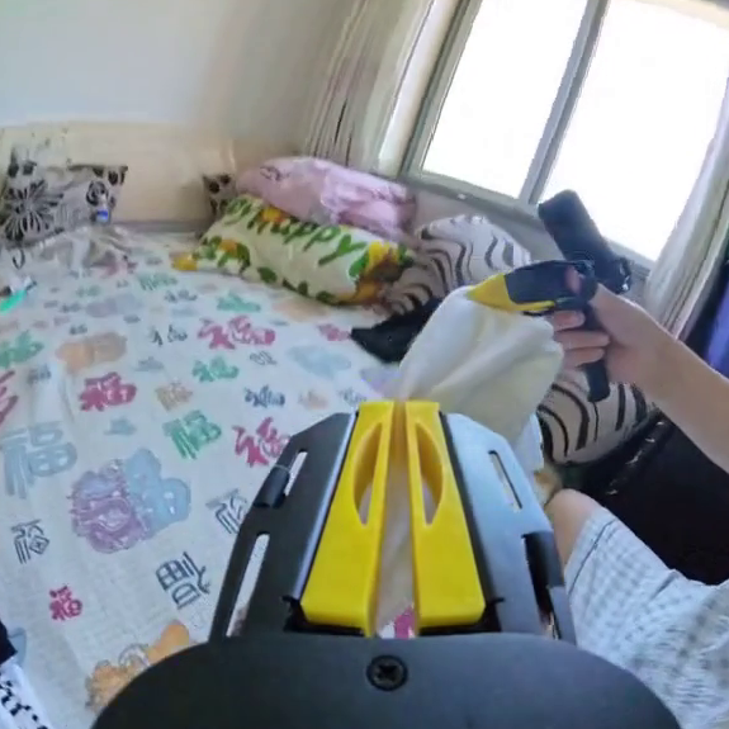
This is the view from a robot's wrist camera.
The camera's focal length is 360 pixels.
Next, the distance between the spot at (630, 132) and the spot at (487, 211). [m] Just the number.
0.902
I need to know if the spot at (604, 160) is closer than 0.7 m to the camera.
No
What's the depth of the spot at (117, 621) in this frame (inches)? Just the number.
13.9
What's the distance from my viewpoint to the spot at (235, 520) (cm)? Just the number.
56.3
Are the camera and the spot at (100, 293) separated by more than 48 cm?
Yes
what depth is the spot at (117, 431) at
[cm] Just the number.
65.8
